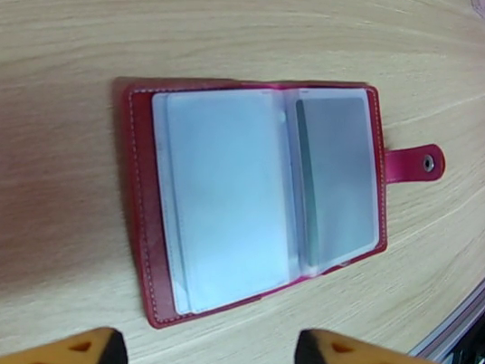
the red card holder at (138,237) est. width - 4.0 inches
